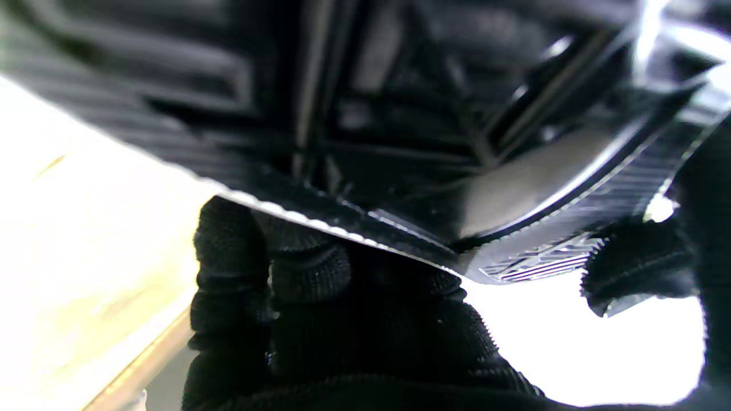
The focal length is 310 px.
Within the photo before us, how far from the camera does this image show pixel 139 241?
0.188 meters

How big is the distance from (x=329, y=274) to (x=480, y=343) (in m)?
0.049

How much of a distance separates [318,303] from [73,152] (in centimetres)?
9.9

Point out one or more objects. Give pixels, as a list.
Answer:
- black sole (371, 115)

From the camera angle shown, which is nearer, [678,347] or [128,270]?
[128,270]

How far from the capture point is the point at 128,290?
0.233m

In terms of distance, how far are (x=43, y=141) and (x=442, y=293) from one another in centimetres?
13.1

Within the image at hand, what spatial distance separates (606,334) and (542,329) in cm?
9.3

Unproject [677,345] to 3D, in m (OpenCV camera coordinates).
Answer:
(0.448, 0.211, 0.450)

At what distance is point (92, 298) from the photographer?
19.9 centimetres

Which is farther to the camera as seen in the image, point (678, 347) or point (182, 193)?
point (678, 347)

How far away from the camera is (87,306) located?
200mm

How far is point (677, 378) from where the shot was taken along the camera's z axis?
0.443m

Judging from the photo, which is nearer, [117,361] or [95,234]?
[95,234]

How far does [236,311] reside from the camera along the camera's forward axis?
0.098m

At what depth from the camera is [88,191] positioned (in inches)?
4.88

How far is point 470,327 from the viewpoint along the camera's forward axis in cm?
9.4

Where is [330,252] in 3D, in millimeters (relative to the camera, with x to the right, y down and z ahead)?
(-12, 13, 85)
